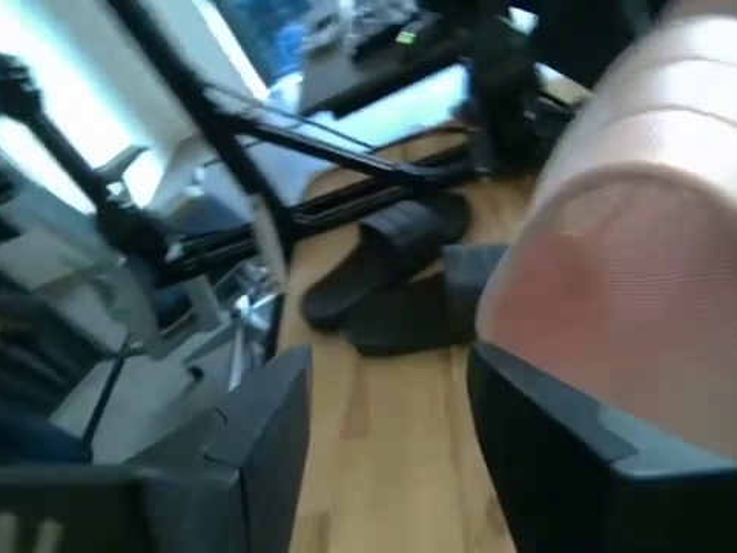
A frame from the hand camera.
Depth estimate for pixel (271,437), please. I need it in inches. Around 2.7 inches
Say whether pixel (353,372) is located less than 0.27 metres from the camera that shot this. No
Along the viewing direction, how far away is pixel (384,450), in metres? Around 0.487 metres
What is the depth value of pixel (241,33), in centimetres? Around 344.0 centimetres
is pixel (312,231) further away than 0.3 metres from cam Yes
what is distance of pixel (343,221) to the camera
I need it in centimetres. Around 77.5 centimetres
